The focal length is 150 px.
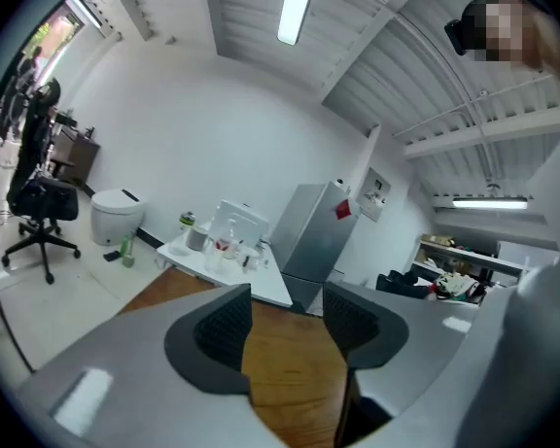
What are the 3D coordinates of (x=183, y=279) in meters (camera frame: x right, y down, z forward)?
(-0.356, 0.208, 0.474)

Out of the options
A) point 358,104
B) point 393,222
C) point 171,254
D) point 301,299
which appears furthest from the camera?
point 393,222

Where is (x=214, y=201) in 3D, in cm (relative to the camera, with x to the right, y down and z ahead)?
(-75.5, -25.2, 159.7)

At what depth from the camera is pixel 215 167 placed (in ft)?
5.054

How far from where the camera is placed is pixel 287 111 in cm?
156.4

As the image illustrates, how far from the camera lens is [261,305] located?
1.863 feet

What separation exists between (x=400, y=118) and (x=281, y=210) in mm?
2031

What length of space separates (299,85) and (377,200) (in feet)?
6.353

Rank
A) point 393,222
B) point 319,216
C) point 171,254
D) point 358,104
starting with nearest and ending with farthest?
point 171,254
point 319,216
point 358,104
point 393,222

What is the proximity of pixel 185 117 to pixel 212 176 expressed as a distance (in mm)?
875

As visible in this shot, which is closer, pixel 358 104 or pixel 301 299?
pixel 301 299

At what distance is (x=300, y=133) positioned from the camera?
1.637 metres

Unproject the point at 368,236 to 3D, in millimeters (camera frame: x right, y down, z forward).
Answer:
(1207, 183, 1813)

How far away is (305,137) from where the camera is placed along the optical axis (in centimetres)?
165.6

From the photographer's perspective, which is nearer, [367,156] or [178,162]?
[178,162]

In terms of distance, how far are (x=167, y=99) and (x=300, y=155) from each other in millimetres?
1939

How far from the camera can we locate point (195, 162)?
1.492 metres

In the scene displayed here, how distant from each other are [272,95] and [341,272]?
248.4 centimetres

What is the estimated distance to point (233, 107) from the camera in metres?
1.451

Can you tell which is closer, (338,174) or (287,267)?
(287,267)

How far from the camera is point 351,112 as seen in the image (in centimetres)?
168.5

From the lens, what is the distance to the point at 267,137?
5.186ft

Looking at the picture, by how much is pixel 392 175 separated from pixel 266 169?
1.783 meters
